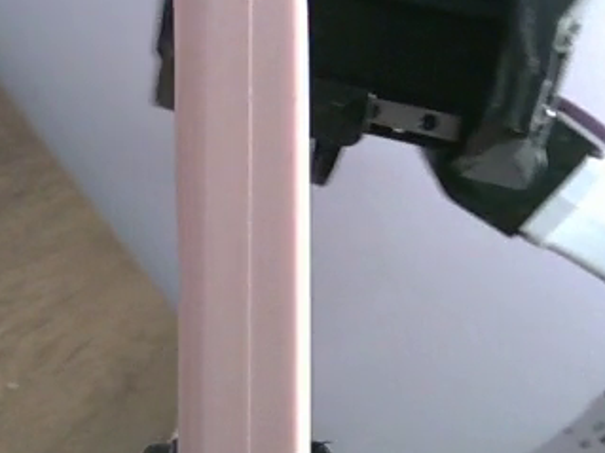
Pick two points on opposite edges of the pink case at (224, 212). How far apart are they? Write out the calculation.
True size ~ 1.2 cm
Edge pixels: (178, 212), (307, 212)
Size in the image = 307 - 178 = 129 px
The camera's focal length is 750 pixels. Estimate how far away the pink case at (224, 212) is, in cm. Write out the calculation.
Depth = focal length * true size / size in the image = 750 * 1.2 / 129 = 7.0 cm
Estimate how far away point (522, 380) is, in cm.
80.7
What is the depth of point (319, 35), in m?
0.249
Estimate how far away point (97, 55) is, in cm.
82.7
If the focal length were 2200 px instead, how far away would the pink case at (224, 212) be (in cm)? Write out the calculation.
Depth = focal length * true size / size in the image = 2200 * 1.2 / 129 = 20.5 cm
